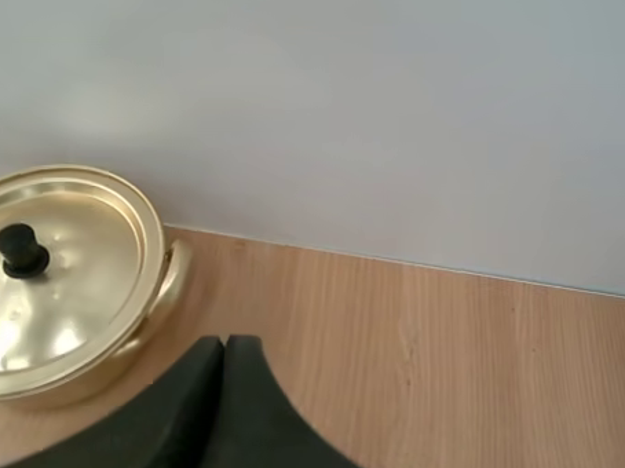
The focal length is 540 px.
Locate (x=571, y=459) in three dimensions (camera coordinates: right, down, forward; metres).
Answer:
(0.160, 0.139, 0.339)

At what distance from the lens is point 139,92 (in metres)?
0.332

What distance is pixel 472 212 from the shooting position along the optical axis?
364 mm

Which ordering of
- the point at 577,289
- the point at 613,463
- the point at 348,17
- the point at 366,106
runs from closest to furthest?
the point at 348,17 < the point at 366,106 < the point at 613,463 < the point at 577,289

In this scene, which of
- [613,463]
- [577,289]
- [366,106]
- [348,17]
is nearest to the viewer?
[348,17]

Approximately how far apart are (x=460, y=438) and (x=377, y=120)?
0.206 metres

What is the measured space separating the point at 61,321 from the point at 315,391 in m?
0.167

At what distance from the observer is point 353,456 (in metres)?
0.336

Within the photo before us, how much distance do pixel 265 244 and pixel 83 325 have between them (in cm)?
16.6

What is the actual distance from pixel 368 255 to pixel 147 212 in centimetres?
17.4

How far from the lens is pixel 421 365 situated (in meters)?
0.374

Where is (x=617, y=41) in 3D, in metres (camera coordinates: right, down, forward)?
(0.143, -0.091, 0.252)

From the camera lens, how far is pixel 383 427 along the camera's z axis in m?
0.348

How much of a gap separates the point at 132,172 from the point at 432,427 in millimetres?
278

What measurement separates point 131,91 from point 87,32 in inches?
1.75

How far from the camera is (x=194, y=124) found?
0.346m

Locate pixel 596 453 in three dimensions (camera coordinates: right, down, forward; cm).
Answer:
(17.6, 13.6, 34.2)

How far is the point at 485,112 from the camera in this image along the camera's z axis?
0.975 feet

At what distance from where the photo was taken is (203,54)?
11.78 inches

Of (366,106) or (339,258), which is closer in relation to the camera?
(366,106)

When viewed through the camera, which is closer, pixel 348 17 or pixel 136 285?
pixel 348 17

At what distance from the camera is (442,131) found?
313 millimetres

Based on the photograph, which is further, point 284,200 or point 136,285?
point 284,200
